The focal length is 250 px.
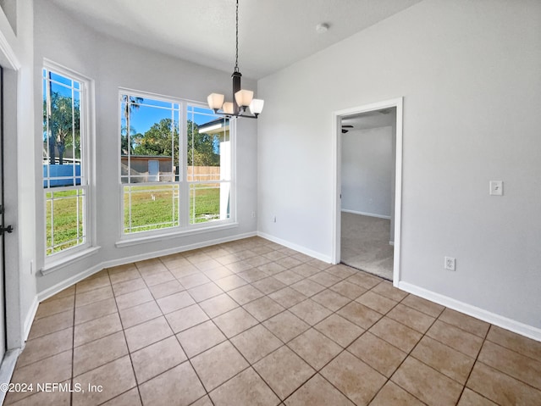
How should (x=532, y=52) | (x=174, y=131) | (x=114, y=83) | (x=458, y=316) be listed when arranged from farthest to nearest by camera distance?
(x=174, y=131) > (x=114, y=83) > (x=458, y=316) > (x=532, y=52)

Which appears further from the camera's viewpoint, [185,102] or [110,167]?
[185,102]

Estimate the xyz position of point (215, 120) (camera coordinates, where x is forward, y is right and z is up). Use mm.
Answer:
(4521, -995, 1485)

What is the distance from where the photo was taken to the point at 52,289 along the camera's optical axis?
2701 mm

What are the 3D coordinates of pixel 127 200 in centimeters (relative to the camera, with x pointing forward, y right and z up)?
(366, -209, 4)

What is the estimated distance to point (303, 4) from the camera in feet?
8.49

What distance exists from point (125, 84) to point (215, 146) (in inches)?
62.7

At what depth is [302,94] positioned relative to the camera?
3.95 meters

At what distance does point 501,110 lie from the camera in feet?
7.01

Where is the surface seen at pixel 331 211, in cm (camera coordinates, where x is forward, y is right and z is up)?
(367, 89, -12)

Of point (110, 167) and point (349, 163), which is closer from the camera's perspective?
point (110, 167)

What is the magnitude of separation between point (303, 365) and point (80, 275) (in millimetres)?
2881

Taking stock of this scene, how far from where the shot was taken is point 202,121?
434 centimetres

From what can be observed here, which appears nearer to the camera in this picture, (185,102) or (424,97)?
(424,97)

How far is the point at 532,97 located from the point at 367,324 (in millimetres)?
2277

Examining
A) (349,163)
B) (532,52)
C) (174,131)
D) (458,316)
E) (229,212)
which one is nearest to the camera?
(532,52)

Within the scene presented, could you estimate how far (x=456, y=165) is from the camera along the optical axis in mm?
2417

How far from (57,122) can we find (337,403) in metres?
3.71

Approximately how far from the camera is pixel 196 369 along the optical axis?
5.61ft

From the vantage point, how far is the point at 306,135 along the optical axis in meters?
3.97

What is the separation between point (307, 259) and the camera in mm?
3834

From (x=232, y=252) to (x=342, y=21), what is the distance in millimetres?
3488

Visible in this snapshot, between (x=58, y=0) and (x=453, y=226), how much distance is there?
4587 mm
